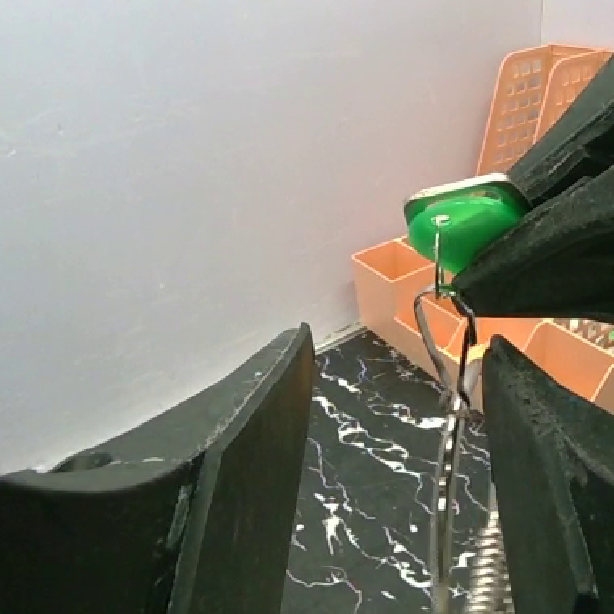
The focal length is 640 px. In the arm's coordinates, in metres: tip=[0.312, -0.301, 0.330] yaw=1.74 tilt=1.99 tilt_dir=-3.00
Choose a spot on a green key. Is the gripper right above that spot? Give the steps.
Green key: at (466, 214)
Where the gripper would land: below the picture
Gap right in the picture: about 0.016 m
Gap up in the picture: about -0.014 m (measured parallel to the ground, though from here the point appears above the landing spot)
Picture right, in the arm's axes = (cos(yaw), sin(yaw)) = (cos(1.74), sin(1.74)) = (-0.168, 0.986)
Picture up, in the arm's axes = (-sin(yaw), cos(yaw)) = (-0.986, -0.168)
Move = gap right * picture right + gap up * picture up = 0.016 * (-0.168, 0.986) + (-0.014) * (-0.986, -0.168) = (0.011, 0.018) m
New position = tip + move = (0.312, -0.301) + (0.011, 0.018) = (0.323, -0.283) m
Length of the move = sqrt(0.011^2 + 0.018^2) = 0.021 m
Lined up (within 0.02 m)? 0.021 >= 0.02, so no
